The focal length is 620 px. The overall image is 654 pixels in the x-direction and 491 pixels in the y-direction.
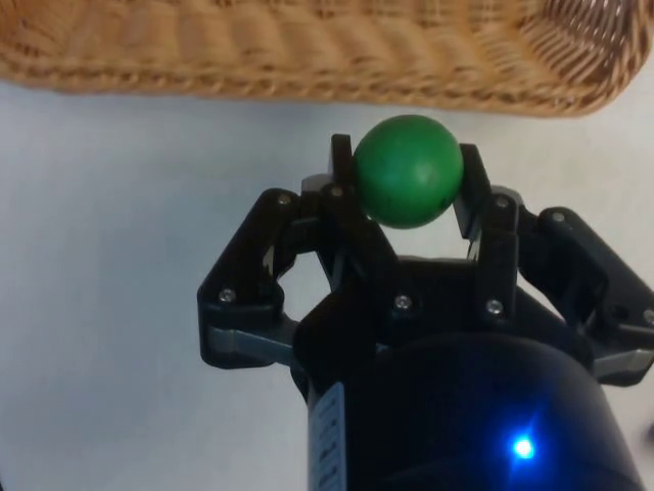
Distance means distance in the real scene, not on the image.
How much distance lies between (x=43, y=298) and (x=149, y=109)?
5.51 inches

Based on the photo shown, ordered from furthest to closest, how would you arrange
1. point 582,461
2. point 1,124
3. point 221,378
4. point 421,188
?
point 221,378, point 1,124, point 421,188, point 582,461

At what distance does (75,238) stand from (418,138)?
246mm

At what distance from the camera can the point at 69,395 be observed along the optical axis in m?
0.423

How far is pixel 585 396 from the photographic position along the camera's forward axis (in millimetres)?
116

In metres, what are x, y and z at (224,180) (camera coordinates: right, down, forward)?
(-0.061, -0.044, 0.360)

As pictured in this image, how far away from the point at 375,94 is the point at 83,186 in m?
0.184

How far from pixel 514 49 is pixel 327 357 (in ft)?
0.756

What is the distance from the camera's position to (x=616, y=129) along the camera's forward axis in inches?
14.46

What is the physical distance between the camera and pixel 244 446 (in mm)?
461

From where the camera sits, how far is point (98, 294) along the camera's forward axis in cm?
38.8

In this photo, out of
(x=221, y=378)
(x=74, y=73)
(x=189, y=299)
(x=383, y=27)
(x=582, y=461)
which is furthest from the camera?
(x=221, y=378)

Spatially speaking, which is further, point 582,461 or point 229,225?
point 229,225

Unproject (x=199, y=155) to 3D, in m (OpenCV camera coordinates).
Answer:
(-0.073, -0.057, 0.351)

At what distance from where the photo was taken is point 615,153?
375mm

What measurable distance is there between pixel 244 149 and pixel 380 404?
0.853ft

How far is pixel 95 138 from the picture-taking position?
342mm

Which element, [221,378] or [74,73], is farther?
[221,378]

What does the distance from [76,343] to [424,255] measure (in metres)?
0.231

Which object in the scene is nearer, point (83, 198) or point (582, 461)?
point (582, 461)

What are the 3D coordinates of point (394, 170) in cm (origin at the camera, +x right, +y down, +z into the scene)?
(2.1, -2.8, 20.1)

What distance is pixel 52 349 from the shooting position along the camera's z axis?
1.327 feet

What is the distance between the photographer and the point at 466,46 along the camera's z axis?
304 mm
